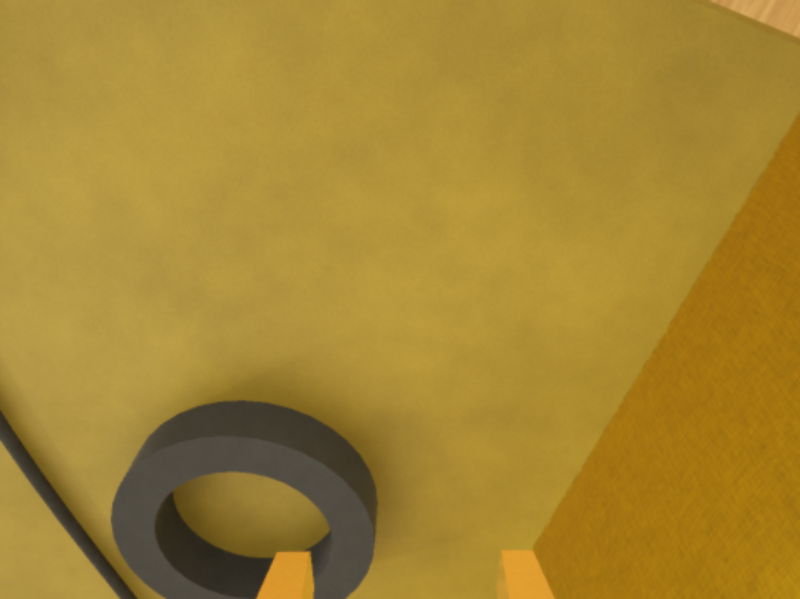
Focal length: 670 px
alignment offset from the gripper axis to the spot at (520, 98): Right 1.5 in, up 2.4 in.
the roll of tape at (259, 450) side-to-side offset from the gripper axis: Left 2.3 in.
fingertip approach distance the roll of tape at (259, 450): 4.5 in.
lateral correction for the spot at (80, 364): Left 5.2 in.
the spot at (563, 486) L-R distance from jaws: Right 2.8 in.
